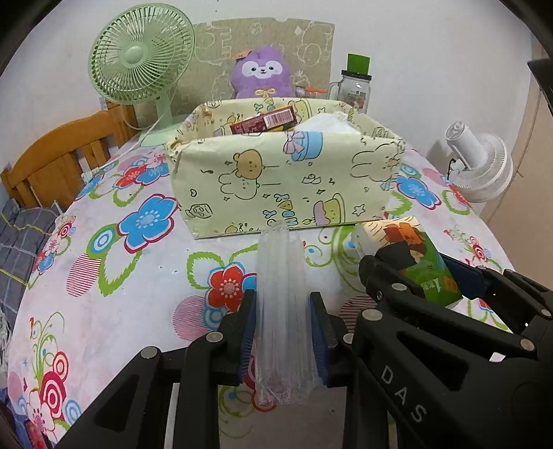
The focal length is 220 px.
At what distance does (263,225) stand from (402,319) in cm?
14.6

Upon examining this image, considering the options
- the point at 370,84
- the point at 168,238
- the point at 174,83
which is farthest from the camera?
the point at 370,84

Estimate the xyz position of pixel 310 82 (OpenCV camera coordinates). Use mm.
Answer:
(92, -397, 510)

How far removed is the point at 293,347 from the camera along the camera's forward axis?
0.310ft

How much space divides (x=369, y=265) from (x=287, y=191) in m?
0.086

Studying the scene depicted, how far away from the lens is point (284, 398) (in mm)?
81

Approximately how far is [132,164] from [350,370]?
1.459 feet

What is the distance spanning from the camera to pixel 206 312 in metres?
0.152

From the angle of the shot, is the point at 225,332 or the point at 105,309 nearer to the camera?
the point at 225,332

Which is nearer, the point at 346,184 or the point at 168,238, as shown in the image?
the point at 346,184

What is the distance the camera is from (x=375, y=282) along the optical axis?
0.099m

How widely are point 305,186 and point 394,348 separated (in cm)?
14.1

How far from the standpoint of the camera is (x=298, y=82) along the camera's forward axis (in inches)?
19.98

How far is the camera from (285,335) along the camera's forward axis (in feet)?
0.323

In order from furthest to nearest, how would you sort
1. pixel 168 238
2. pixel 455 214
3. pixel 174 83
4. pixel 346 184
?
pixel 174 83
pixel 455 214
pixel 168 238
pixel 346 184

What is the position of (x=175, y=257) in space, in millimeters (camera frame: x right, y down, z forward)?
(-96, 30, 189)

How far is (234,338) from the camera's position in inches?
2.81

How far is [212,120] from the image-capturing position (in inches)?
10.03

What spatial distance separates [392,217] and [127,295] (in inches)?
11.46

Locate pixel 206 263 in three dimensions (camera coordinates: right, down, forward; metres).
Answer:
(-0.062, 0.034, 0.185)

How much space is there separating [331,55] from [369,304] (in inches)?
24.08

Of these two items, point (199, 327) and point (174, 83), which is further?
point (174, 83)

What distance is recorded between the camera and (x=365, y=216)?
0.682ft
